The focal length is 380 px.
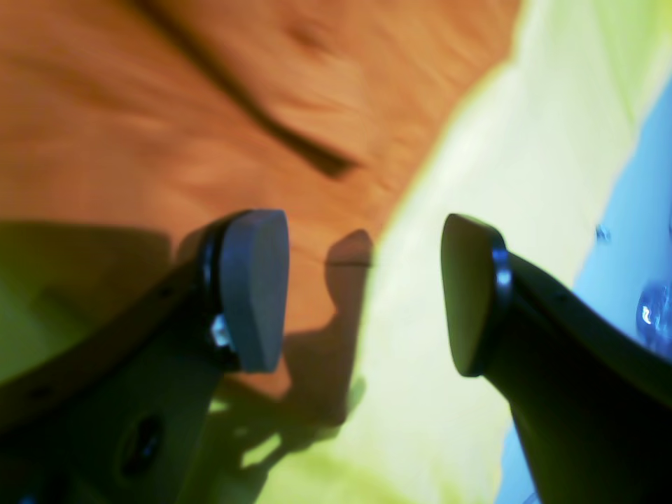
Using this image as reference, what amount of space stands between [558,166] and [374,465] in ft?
0.733

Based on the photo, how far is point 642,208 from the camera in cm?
38.1

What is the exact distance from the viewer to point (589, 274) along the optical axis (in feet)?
1.062

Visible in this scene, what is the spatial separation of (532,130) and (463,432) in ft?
0.640

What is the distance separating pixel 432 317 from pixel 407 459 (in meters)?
0.082

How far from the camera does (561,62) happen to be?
235 millimetres

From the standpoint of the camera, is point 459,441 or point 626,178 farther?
point 626,178

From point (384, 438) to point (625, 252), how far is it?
1.103ft

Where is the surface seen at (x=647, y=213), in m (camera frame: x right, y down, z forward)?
(0.336, -0.042, 0.391)

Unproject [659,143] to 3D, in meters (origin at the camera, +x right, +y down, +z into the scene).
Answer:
(0.336, -0.113, 0.375)

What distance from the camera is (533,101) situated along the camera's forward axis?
0.223 meters

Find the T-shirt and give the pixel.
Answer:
[85,106]

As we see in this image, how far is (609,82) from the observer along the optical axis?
0.281 metres

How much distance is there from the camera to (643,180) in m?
0.366

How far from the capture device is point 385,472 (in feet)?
0.663

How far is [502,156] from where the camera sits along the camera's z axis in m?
0.214
